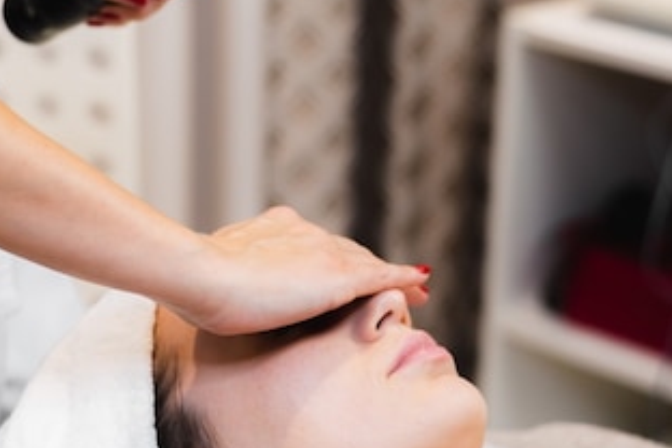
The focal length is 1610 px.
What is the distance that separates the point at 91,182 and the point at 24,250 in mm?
57

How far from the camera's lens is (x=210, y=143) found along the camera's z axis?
2378 millimetres

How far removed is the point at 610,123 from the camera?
2470 mm

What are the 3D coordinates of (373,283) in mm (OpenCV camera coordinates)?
(25, 40, 1075)

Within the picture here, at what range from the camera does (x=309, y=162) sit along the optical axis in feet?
7.96

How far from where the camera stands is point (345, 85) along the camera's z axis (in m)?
2.43

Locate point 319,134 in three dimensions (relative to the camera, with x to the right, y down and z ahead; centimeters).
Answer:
(-2, -13, 242)

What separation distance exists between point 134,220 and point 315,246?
0.16 metres

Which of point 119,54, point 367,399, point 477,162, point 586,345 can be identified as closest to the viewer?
point 367,399

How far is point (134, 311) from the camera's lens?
1.26 metres

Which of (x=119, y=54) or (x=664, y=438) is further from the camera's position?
(x=664, y=438)

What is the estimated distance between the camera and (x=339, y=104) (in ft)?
7.96

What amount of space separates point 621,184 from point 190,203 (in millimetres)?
690

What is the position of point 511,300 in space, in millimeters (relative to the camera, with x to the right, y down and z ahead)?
(261, 114, 2404)

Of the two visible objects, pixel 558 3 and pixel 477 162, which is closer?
pixel 558 3

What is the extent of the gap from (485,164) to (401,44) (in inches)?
15.2

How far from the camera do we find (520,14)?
223 cm

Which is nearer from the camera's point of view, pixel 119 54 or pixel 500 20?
pixel 119 54

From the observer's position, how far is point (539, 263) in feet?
7.98

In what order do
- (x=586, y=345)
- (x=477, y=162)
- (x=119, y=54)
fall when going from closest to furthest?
(x=119, y=54) < (x=586, y=345) < (x=477, y=162)

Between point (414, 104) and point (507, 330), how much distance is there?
1.40 ft

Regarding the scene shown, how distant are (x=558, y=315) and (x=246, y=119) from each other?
0.55m

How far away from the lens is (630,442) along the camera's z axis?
1541mm
